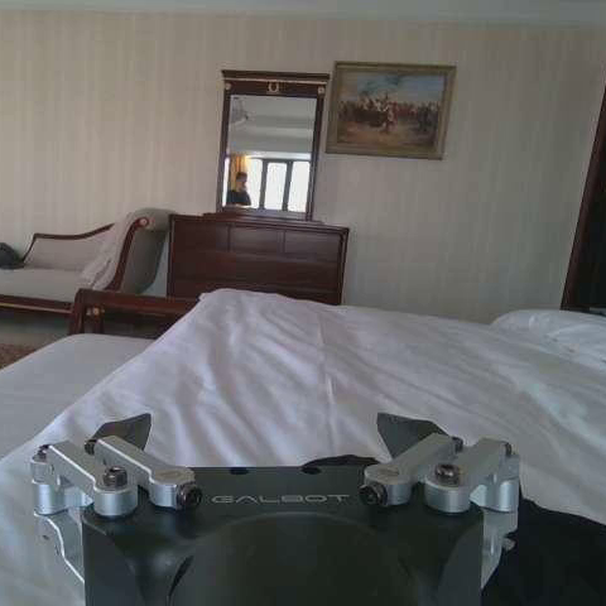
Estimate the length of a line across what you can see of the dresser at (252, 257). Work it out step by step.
Actual span ≈ 114.0 cm
Edges: (169, 254), (343, 261)
Apparent span = sqrt((343 - 169)^2 + (261 - 254)^2) = 174 px
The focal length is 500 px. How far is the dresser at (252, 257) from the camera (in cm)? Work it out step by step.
Depth = focal length * actual span / apparent span = 500 * 114.0 / 174 = 327.6 cm
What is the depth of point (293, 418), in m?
0.71
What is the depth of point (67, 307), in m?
3.20
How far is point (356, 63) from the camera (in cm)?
340.5
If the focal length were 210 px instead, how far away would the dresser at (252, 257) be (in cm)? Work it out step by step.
Depth = focal length * actual span / apparent span = 210 * 114.0 / 174 = 137.6 cm
